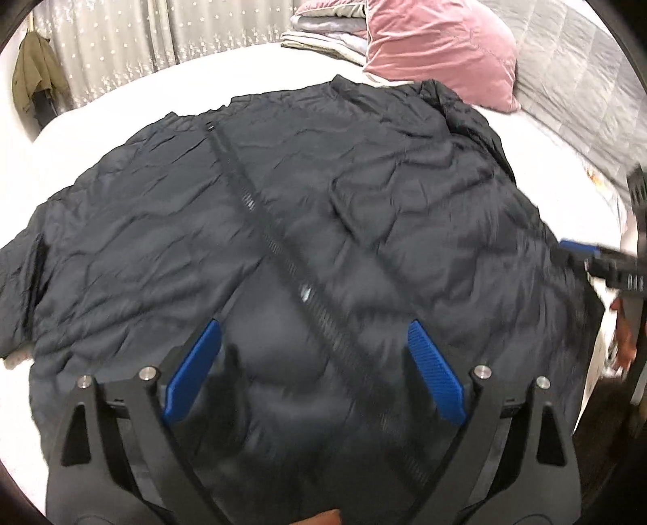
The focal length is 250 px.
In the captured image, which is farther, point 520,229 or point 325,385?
point 520,229

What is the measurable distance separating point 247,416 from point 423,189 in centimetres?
22.5

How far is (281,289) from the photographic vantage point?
0.497 feet

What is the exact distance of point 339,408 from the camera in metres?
0.112

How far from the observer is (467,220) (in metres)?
0.181

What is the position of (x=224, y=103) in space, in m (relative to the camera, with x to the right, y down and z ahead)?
(-0.175, -0.313, 0.400)

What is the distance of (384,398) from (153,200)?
0.783 ft

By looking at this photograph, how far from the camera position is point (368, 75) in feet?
1.495

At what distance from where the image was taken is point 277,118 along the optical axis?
0.285 m

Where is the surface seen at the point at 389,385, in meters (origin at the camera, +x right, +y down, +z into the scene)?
(0.041, 0.067, 0.117)

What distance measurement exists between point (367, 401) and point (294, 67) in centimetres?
82.5

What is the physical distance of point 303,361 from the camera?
129 mm

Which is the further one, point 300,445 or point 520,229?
point 520,229

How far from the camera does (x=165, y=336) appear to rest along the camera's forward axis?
0.422 ft

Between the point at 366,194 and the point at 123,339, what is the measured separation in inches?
8.52

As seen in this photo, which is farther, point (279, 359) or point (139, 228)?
point (139, 228)

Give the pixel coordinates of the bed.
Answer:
(121, 101)

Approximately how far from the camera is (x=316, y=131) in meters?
0.256

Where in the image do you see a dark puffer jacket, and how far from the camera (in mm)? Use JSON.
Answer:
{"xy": [283, 202], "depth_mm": 192}
